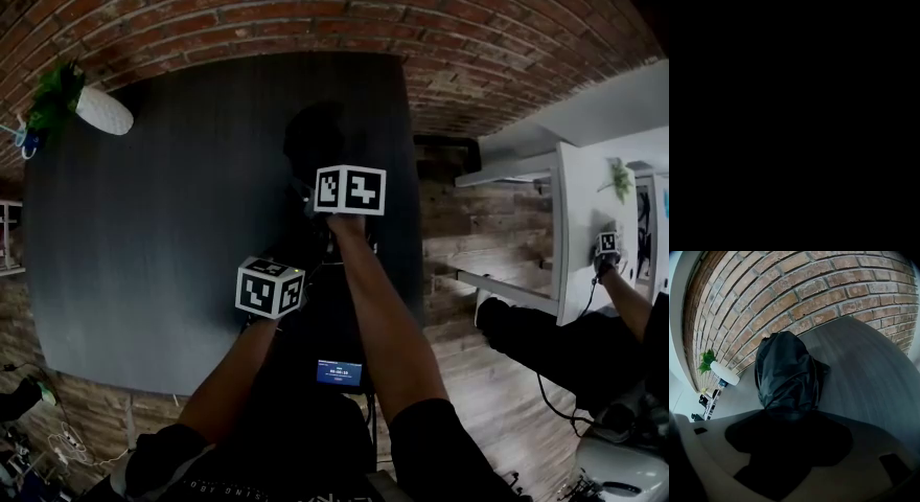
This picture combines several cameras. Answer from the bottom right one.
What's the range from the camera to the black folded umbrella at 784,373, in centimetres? Around 8.3 cm.
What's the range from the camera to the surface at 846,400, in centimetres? Around 10.2 cm.
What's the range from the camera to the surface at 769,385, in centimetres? Around 8.0 cm.
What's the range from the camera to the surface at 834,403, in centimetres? Around 11.0 cm.
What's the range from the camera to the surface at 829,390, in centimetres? Around 12.6 cm.
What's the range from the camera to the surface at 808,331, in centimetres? Around 29.4 cm.
